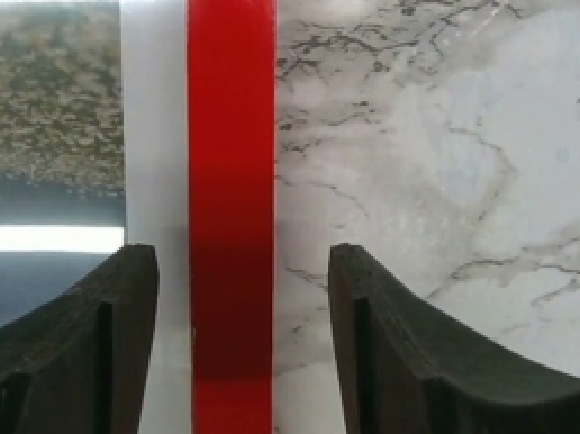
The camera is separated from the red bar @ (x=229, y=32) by 138 mm.
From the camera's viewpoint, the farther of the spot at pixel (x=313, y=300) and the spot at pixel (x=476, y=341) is the spot at pixel (x=313, y=300).
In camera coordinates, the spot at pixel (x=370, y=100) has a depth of 170 mm.
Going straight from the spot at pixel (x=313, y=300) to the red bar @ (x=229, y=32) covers 83 mm.
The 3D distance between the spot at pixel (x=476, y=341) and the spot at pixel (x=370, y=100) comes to 95 mm.
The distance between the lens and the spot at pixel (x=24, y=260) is 164 mm.
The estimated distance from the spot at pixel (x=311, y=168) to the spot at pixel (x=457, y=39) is 53 mm.
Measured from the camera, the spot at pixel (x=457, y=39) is 169 mm away.
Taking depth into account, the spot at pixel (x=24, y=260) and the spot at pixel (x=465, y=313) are 126 mm apart.
